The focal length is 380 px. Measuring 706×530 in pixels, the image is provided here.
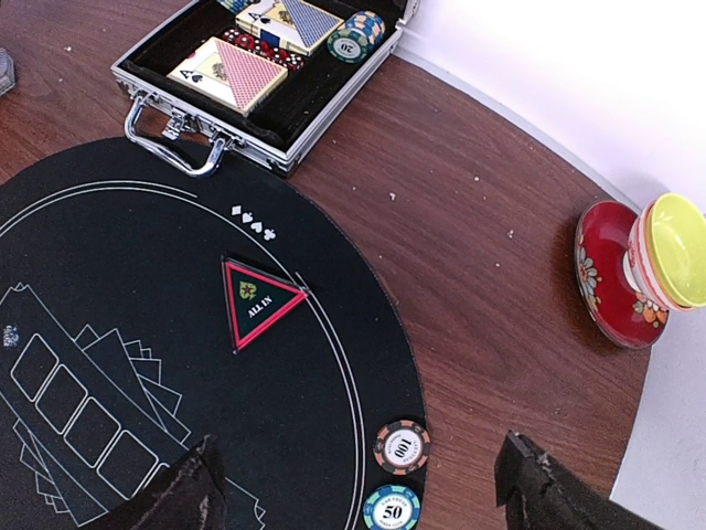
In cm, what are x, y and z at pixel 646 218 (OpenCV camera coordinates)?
(26.4, -4.0, 27.0)

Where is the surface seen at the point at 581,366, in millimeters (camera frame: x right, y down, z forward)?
(204, 95, 292)

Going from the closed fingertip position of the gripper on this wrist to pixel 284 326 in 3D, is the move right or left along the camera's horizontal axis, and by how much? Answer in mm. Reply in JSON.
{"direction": "left", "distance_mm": 53}

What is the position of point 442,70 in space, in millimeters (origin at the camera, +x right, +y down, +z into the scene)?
(95, -216, 378)

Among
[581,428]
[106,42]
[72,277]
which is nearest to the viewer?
[72,277]

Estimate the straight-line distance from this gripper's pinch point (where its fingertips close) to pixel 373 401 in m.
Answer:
0.164

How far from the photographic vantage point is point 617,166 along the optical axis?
14.24 inches

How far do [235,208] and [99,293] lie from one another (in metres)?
0.125

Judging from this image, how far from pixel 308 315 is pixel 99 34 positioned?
1.326ft

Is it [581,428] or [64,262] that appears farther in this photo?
[581,428]

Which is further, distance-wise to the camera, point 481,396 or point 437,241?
point 437,241

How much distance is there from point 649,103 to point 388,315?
333 millimetres

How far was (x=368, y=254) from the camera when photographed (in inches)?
11.23

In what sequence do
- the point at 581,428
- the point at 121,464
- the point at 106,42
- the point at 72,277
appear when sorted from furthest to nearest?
the point at 106,42 → the point at 581,428 → the point at 72,277 → the point at 121,464

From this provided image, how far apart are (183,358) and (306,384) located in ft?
0.287

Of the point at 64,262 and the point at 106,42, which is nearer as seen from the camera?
the point at 64,262

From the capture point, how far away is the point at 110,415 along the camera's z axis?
0.689ft

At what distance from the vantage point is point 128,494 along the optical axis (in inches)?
7.67

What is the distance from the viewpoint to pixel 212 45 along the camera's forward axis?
29.2 centimetres

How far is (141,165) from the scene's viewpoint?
0.270 metres

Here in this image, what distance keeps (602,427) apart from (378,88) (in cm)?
39.2

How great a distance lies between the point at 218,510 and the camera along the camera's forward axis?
0.083 meters

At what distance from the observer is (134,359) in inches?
8.91

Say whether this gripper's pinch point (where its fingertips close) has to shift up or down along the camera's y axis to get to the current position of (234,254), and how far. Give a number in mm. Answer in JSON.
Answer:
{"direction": "up", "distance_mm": 60}

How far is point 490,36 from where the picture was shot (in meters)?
0.315

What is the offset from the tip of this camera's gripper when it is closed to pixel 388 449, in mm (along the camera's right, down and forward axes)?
(19, 75, 143)

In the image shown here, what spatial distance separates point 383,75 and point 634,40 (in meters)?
0.251
